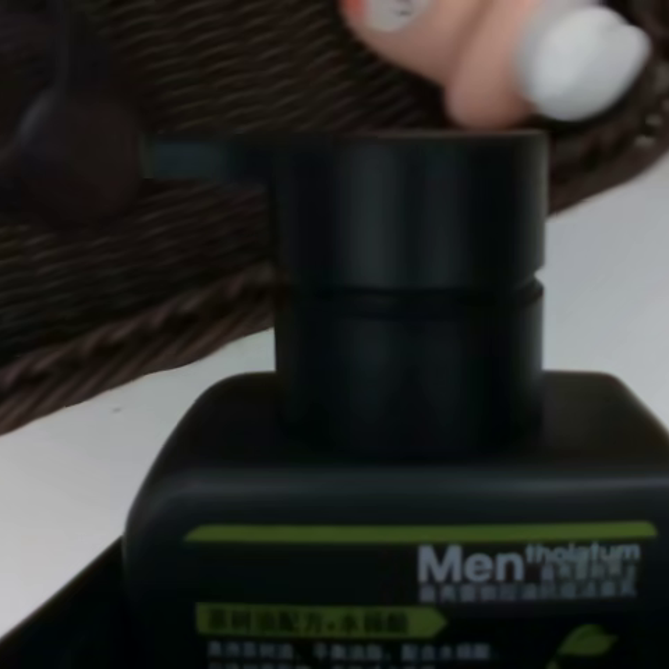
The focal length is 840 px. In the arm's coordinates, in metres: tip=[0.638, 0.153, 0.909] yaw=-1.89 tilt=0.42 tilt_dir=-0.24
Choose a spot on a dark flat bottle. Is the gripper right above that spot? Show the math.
Dark flat bottle: pixel (413, 474)
Going straight down, the gripper lands at: (408, 546)
Gap right in the image ≈ 0.000 m
Gap up in the image ≈ 0.015 m
Image right, in the arm's axes = (cos(yaw), sin(yaw)) = (cos(-1.89), sin(-1.89)) = (-0.314, -0.949)
Image up, in the arm's axes = (-sin(yaw), cos(yaw)) = (0.949, -0.314)
Move = gap right × image right + gap up × image up = 0.000 × (-0.314, -0.949) + 0.015 × (0.949, -0.314) = (0.014, -0.005) m
New position = tip + move = (0.638, 0.153) + (0.014, -0.005) = (0.652, 0.148) m
Length of the move = √(0.014² + (-0.005)²) = 0.015 m
Lined up (within 0.02 m)? 0.015 < 0.02, so yes
